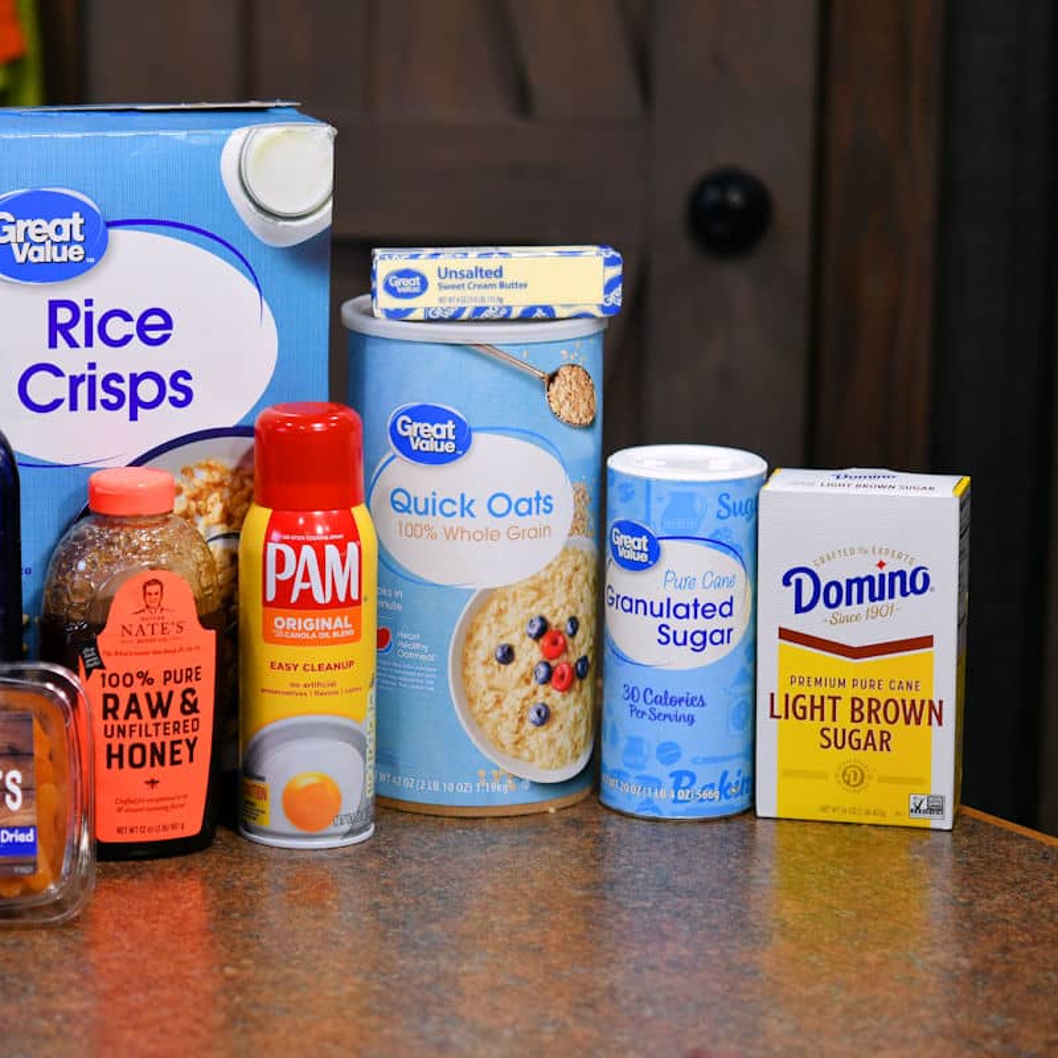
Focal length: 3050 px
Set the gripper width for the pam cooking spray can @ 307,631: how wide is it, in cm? 6.2 cm
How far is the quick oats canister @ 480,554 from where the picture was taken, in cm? 142.8 cm
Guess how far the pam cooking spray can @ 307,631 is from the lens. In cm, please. 139.0 cm
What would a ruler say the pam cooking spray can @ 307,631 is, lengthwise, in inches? 8.0 in
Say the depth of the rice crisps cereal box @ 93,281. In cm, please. 142.5 cm
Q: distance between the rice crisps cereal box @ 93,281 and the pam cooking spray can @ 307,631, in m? 0.194 m
